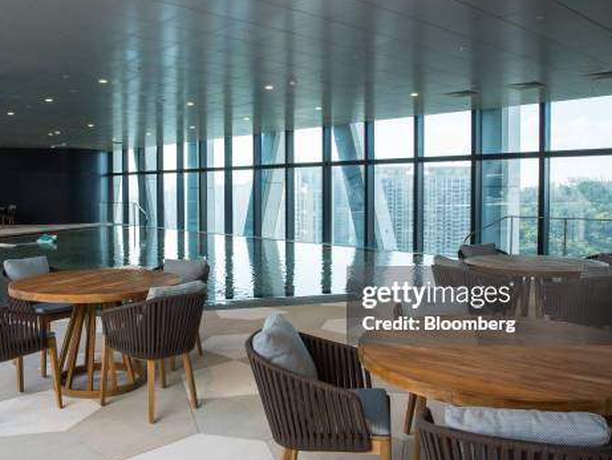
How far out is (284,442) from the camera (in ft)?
7.23

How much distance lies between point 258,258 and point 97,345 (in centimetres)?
651

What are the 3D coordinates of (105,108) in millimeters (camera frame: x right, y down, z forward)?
(-4070, -2467, 11071)

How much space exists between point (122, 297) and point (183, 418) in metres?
0.84

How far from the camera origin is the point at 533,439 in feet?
4.95

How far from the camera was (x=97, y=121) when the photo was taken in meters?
13.1

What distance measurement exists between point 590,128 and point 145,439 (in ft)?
32.2

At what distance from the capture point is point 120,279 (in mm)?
4001

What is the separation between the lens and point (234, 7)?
512 centimetres

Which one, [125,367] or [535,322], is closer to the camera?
[535,322]

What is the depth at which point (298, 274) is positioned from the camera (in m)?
9.13

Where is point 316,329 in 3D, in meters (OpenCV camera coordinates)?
(0.10, 0.92, 5.27)

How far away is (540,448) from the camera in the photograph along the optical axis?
147 cm

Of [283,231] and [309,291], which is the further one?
[283,231]

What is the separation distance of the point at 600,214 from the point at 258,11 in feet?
25.4

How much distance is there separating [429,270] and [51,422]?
7588 mm

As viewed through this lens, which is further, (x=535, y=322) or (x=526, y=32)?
(x=526, y=32)

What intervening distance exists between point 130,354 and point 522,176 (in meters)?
9.78

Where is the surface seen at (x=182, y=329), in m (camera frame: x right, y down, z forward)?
(-0.74, 0.59, 3.33)

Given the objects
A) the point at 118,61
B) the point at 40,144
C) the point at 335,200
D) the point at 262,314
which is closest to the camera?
the point at 262,314

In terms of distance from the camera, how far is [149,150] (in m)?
21.2

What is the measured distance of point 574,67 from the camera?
769 centimetres

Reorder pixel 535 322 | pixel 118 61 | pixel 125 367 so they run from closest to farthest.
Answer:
pixel 535 322
pixel 125 367
pixel 118 61
